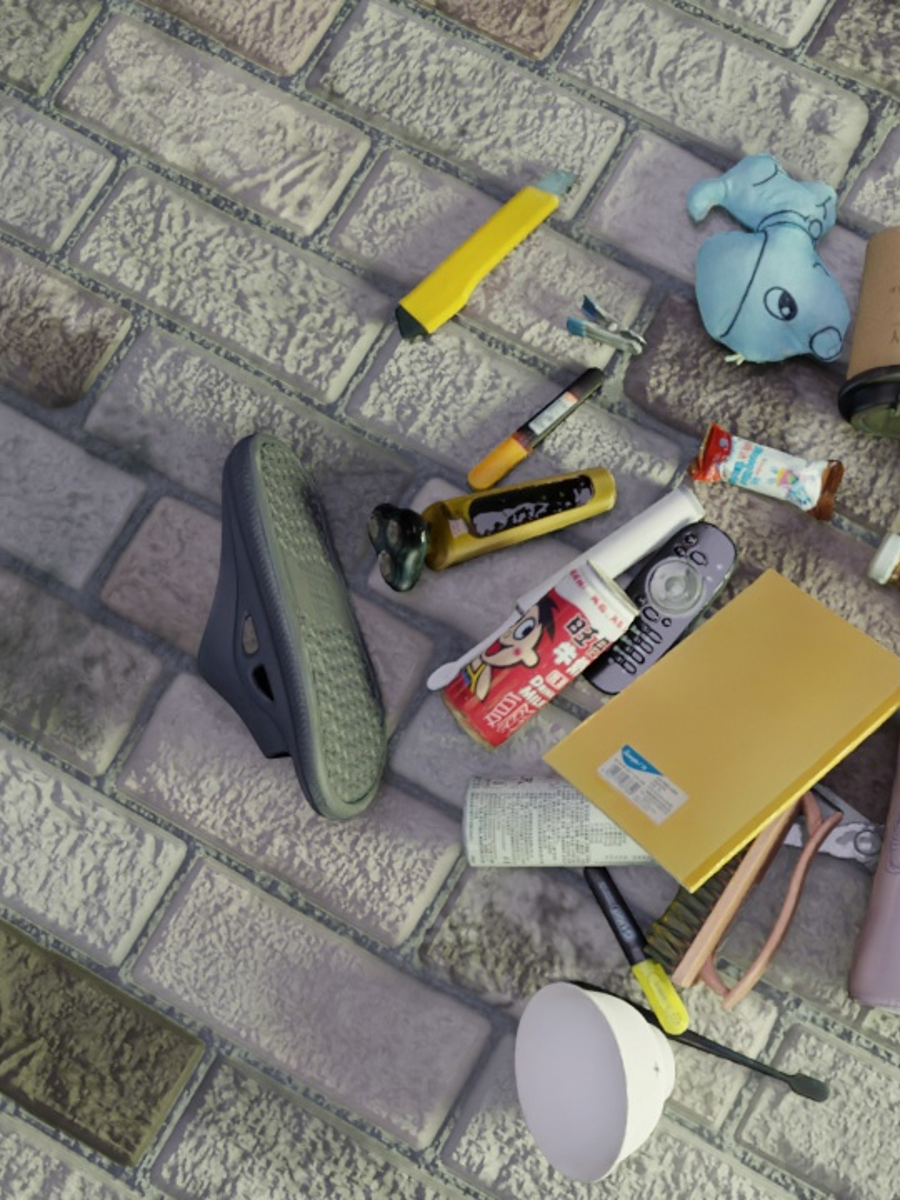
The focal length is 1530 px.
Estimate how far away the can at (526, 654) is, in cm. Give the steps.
Opposite edges: (459, 725), (615, 582)
Actual size across the view ≈ 13.8 cm
Size in the image = √((615 - 459)² + (725 - 582)²) = 212 px
Depth = focal length × actual size / size in the image = 1530 × 13.8 / 212 = 99.6 cm
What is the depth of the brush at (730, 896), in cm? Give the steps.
Opposite edges: (818, 797), (677, 990)
Actual size across the view ≈ 15.1 cm
Size in the image = √((818 - 677)² + (990 - 797)²) = 239 px
Depth = focal length × actual size / size in the image = 1530 × 15.1 / 239 = 96.7 cm
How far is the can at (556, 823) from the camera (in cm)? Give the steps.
Opposite edges: (466, 855), (650, 856)
Actual size across the view ≈ 11.9 cm
Size in the image = √((650 - 466)² + (856 - 855)²) = 184 px
Depth = focal length × actual size / size in the image = 1530 × 11.9 / 184 = 99.0 cm
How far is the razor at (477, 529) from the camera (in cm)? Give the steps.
Opposite edges: (372, 546), (614, 504)
Actual size across the view ≈ 16.5 cm
Size in the image = √((614 - 372)² + (546 - 504)²) = 246 px
Depth = focal length × actual size / size in the image = 1530 × 16.5 / 246 = 102.6 cm
